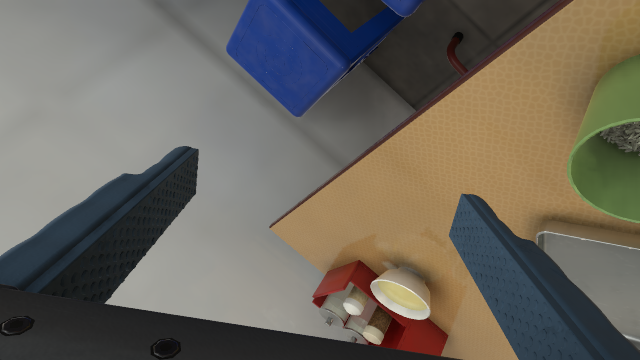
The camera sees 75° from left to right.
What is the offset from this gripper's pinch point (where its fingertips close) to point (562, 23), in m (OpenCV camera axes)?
(0.211, -0.145, 0.162)

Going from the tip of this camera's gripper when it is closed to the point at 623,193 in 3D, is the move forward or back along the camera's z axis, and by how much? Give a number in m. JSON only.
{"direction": "forward", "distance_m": 0.164}

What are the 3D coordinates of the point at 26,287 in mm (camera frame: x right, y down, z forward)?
(-65, 24, 92)

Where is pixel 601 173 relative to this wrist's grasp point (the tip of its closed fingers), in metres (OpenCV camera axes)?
(0.253, -0.013, 0.174)

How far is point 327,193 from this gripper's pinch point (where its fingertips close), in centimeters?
55.7

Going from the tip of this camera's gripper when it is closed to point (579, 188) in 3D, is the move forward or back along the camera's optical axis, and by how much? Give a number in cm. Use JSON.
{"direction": "forward", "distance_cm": 15.5}

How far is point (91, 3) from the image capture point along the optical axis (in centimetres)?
108.1

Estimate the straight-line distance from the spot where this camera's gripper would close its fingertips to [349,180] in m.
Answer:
0.495

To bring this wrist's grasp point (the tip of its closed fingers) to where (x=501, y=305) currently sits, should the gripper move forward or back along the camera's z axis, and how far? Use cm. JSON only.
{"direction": "back", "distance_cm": 6.0}

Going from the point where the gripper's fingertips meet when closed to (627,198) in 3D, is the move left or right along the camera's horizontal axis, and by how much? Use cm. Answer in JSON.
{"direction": "right", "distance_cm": 26.6}

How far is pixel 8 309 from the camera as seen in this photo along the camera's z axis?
0.070 metres

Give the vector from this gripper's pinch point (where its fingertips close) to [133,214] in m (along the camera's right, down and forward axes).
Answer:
(-0.064, 0.005, -0.072)

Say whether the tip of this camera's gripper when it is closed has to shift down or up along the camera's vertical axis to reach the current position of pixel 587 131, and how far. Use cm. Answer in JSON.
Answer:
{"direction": "up", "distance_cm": 4.4}

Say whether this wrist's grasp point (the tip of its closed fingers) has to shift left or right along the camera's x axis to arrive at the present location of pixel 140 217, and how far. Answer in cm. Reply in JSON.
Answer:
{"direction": "left", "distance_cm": 6.4}

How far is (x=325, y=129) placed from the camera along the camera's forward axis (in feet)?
4.157

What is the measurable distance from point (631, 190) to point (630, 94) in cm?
9.9

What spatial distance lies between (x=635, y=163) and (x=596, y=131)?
0.374 feet

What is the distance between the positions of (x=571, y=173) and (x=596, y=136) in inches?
2.96

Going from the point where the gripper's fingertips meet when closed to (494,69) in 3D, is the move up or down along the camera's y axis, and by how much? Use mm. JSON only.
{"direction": "up", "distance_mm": 121}

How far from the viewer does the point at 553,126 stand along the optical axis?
17.44 inches
